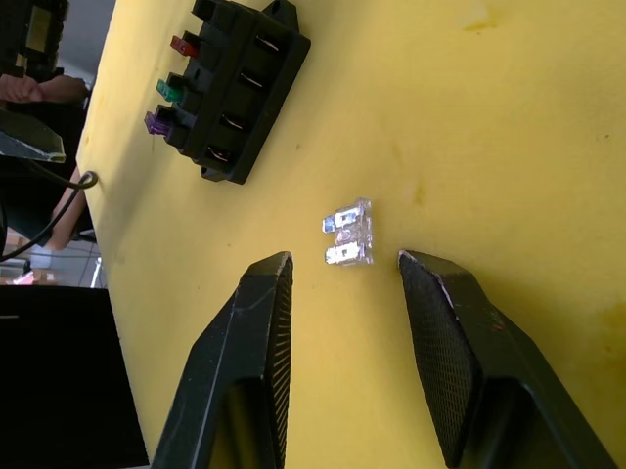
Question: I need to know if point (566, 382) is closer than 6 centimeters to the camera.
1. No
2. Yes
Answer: 1

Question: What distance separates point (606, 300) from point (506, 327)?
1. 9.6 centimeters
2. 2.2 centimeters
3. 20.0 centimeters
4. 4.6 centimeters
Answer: 2

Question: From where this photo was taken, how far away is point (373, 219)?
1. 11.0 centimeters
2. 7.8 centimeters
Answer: 1

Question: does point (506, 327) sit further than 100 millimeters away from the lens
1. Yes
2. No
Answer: 2

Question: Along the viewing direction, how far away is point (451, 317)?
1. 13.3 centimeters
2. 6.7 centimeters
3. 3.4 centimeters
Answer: 2

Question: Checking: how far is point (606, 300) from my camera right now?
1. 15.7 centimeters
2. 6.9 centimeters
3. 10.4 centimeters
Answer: 2

